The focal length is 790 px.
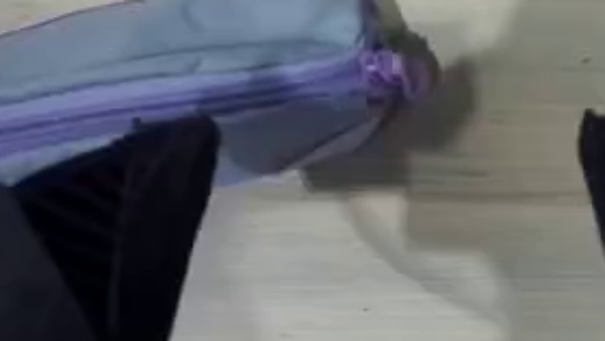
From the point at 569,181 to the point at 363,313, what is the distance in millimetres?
110

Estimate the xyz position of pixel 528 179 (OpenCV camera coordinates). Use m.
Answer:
(0.098, 0.004, 0.341)

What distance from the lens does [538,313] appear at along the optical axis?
35.1 cm

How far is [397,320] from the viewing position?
36.4 centimetres

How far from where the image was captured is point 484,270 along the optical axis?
1.155 ft

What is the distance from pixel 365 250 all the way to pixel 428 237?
1.14 inches

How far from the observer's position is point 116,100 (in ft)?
0.921

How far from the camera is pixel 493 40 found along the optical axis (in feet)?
1.091

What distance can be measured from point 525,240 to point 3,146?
0.703 ft

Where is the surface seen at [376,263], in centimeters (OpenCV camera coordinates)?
(3.4, 4.1, 36.1)

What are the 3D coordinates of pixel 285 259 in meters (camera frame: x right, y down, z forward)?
(-0.007, 0.040, 0.370)

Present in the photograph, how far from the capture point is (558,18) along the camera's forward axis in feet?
1.067

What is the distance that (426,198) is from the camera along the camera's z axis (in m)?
0.351

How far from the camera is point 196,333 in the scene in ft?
1.261

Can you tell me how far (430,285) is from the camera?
0.358 metres
